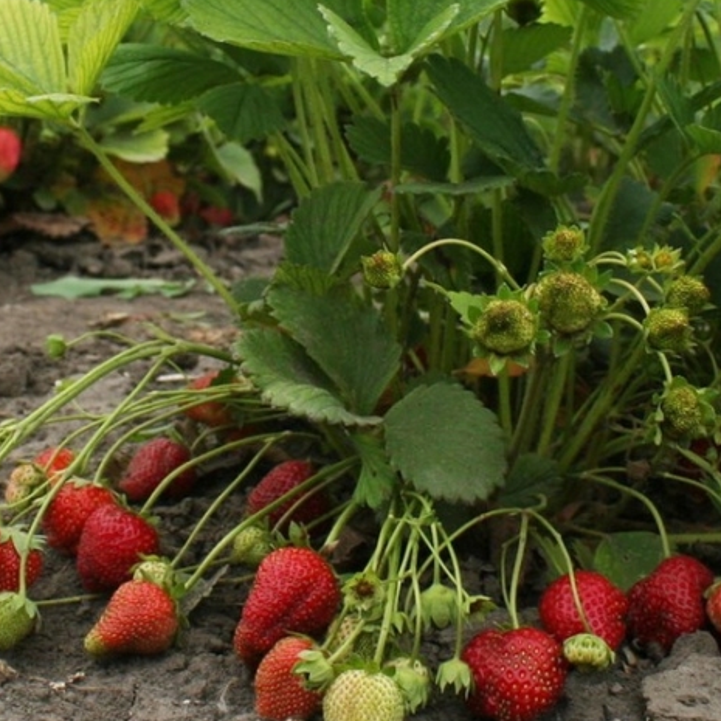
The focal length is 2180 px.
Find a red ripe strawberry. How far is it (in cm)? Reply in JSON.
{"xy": [286, 600], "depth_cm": 65.8}
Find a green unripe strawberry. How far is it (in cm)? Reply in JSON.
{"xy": [362, 715], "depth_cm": 61.0}
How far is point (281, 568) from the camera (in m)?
0.662
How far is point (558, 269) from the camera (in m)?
0.644
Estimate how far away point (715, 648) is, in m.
0.666
